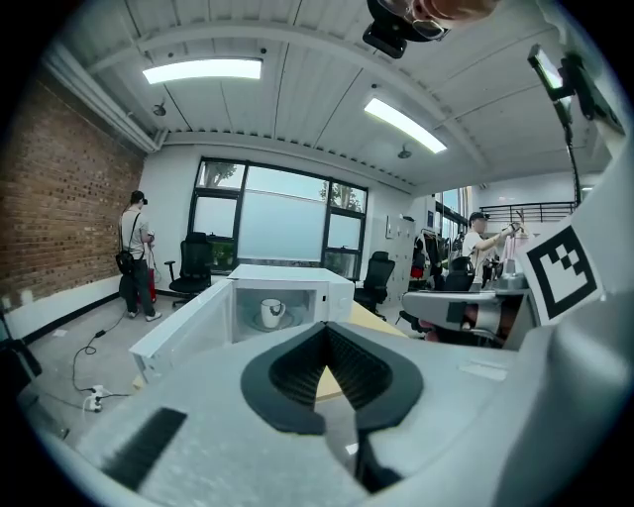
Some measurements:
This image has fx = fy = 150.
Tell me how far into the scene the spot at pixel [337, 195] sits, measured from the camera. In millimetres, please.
around 3119 mm
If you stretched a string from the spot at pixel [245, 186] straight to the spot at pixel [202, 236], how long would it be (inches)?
around 47.8 in
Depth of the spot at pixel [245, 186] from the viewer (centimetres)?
around 257.0 cm
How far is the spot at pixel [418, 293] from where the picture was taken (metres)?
around 0.132 m
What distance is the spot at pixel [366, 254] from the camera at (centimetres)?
around 323.9 cm
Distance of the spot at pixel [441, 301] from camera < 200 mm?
yes
